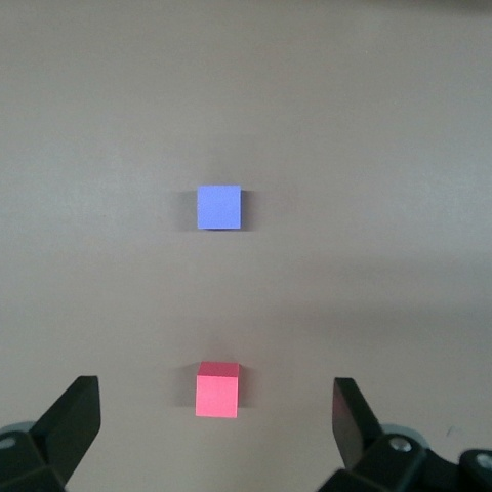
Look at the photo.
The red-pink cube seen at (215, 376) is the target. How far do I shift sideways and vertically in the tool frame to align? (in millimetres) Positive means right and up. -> (-27, -158)
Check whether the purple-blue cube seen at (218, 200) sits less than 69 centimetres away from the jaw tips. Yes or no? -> yes
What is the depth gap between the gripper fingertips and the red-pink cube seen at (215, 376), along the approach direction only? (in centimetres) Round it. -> 40
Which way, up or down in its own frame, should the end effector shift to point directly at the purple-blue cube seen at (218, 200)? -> up
